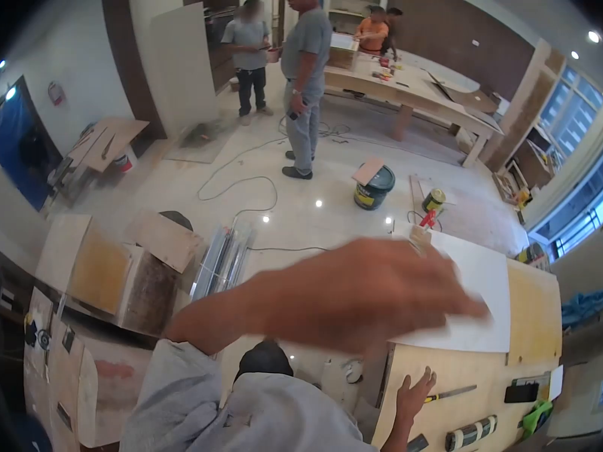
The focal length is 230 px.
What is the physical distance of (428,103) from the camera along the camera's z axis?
180.8cm

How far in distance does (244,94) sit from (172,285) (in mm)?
2001

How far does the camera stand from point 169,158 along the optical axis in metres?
2.063

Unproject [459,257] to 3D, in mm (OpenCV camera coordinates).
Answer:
(578, 108, 698)

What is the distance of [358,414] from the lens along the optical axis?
1.062 meters

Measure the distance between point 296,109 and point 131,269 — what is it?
139.4cm

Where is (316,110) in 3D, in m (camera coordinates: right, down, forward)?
(0.103, -0.870, 1.585)

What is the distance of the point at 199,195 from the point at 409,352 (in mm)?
1814

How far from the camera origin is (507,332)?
0.576 meters

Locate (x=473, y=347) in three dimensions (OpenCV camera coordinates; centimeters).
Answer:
(63.3, 43.9, 58.0)

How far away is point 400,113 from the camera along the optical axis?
82.87 inches

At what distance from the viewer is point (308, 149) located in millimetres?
1783

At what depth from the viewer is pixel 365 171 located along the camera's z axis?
166.3 cm

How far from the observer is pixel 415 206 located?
1914 mm

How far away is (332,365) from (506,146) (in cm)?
298.9

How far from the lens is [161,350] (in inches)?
8.96

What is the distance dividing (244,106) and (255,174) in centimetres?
99.9
